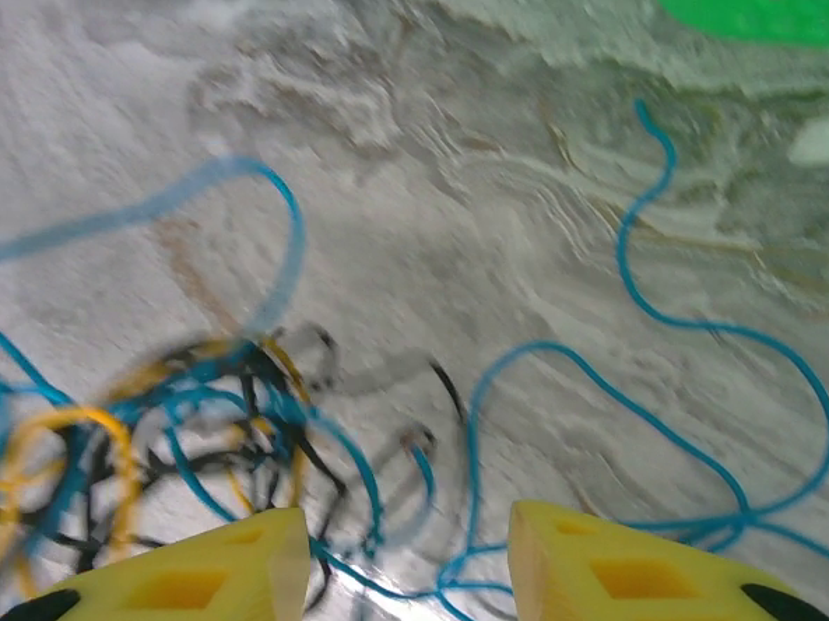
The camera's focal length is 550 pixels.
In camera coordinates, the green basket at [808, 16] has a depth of 0.118 metres.
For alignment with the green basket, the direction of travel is right.
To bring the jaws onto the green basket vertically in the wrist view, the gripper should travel 0.082 metres up.
